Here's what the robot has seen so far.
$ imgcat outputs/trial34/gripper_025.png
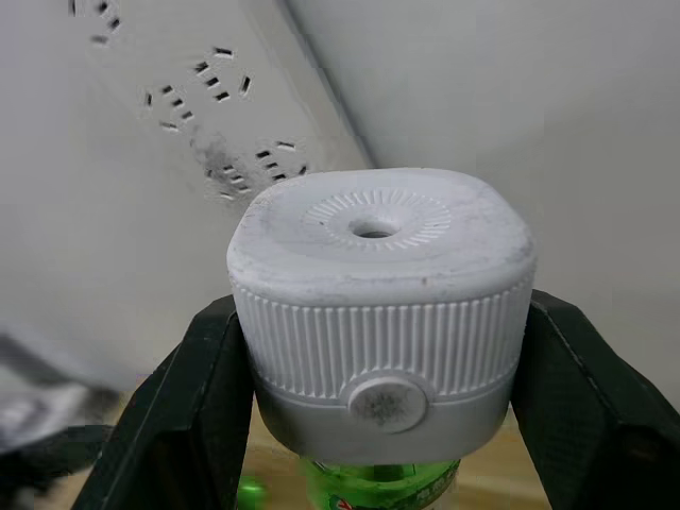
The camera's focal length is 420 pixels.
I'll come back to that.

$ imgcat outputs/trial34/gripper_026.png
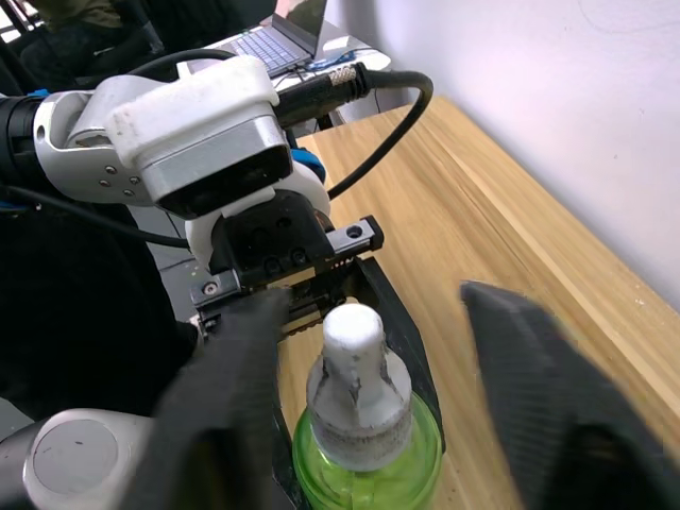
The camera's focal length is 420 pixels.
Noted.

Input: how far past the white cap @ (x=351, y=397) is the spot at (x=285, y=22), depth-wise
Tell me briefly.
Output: About 30.8 inches.
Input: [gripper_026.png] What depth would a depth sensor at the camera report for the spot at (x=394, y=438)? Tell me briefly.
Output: About 4.0 inches from the camera.
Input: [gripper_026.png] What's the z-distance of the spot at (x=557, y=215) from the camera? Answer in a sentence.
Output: It's about 14.6 inches away.
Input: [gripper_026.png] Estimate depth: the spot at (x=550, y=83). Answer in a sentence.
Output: Its depth is about 14.5 inches.
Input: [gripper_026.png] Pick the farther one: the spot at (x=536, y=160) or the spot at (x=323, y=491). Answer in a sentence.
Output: It's the spot at (x=536, y=160).
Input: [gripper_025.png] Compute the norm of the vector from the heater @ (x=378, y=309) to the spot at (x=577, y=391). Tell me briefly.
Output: 1.3 inches
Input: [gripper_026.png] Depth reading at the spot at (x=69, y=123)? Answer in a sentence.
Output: I'd estimate 8.2 inches.
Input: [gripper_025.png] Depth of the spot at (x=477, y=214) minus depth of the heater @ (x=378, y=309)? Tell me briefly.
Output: Around 0.8 inches, I think.
